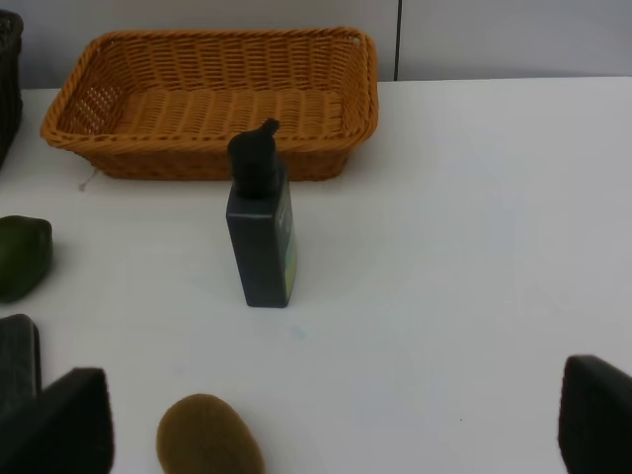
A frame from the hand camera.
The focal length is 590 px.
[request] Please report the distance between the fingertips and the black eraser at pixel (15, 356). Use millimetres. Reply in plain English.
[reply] The distance from the fingertips to the black eraser at pixel (15, 356) is 372 millimetres.
